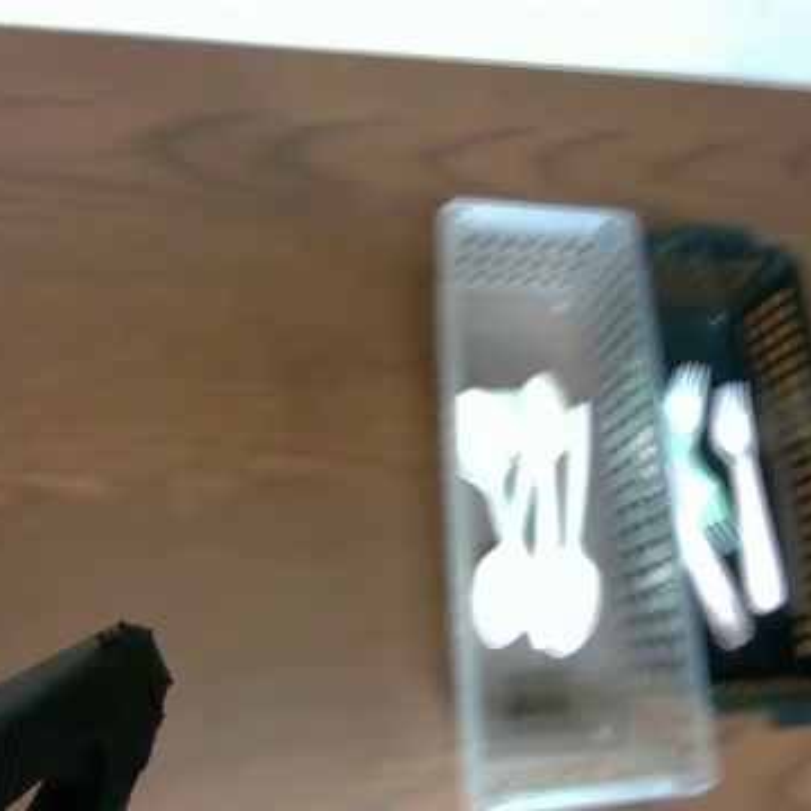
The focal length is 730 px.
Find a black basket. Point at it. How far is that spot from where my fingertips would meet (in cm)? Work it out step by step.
Where the fingertips would meet: pixel (489, 666), depth ≈ 9.5 cm
Black basket: pixel (733, 302), depth ≈ 54.9 cm
Forward = object depth − fingertip depth = 54.9 − 9.5 = 45.4 cm
Right of the fingertips ≈ 17.9 cm
Down from the fingertips ≈ -11.2 cm
Total distance = √(forward² + right² + down²) = √(45.4² + 17.9² + (-11.2)²) = 50.1 cm
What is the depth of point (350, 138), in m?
0.558
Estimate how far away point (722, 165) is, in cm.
63.7
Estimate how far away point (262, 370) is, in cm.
47.9
